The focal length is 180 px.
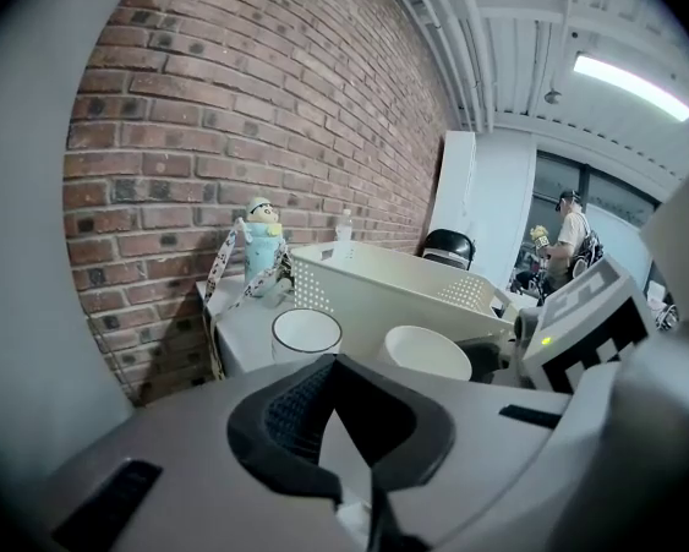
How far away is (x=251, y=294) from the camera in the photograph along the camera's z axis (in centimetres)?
34.1

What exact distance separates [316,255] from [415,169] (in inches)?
47.96

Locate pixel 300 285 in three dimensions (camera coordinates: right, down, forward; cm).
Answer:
(-6.9, 1.6, 28.6)

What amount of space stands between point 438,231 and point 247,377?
177.4cm

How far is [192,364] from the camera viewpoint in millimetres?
444

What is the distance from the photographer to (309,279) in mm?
274

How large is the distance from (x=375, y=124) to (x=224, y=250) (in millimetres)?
840

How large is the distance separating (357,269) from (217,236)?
377 mm

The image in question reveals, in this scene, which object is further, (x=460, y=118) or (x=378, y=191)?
(x=460, y=118)

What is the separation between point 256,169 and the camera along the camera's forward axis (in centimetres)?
41.7

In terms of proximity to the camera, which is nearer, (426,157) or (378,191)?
(378,191)

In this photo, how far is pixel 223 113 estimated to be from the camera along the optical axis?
290 millimetres

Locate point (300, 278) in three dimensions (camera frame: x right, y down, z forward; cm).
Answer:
(-6.8, 0.4, 28.1)

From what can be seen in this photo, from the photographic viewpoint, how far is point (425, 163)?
1.28 m

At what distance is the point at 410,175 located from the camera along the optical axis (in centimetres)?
113.3

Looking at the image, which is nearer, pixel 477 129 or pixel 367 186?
pixel 367 186

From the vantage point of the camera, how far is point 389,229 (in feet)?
3.73
